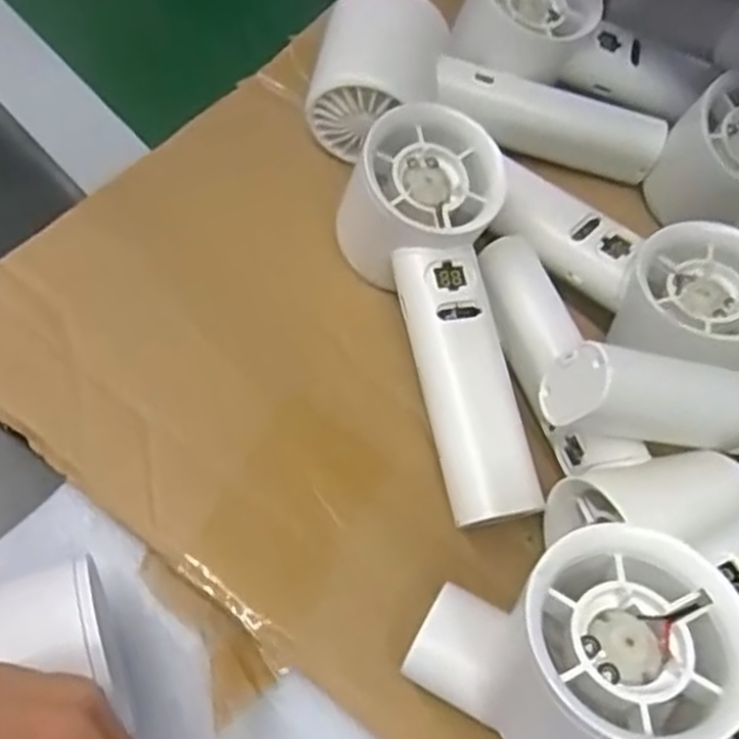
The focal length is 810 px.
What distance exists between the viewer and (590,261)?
0.33 meters

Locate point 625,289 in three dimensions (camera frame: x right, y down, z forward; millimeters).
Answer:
(101, -31, 319)

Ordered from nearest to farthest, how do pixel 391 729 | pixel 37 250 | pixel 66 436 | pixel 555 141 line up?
pixel 391 729 → pixel 66 436 → pixel 37 250 → pixel 555 141

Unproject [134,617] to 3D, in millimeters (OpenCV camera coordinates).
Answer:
(-79, 84, 271)

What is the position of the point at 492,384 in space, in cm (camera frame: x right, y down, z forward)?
(4.5, 0.6, 29.8)

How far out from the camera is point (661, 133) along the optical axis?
361 millimetres

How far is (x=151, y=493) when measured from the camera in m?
0.28

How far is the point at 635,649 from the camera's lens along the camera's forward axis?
0.673ft

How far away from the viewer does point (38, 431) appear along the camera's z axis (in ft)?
0.94

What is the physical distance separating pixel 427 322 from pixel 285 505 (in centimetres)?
8.4

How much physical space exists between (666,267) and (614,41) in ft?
0.42

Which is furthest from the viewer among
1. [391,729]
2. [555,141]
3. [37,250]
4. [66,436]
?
[555,141]

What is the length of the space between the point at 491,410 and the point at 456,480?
30 millimetres

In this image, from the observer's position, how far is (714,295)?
1.014ft

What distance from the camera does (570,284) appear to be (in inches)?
13.10

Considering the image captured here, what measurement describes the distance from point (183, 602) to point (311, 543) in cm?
4.7

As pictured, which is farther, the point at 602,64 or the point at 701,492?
the point at 602,64

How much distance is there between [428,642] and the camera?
25.1 cm

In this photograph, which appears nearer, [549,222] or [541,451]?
[541,451]

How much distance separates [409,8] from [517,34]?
50 mm

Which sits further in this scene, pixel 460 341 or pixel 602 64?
pixel 602 64

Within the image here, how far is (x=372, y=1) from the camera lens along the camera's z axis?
0.35 metres
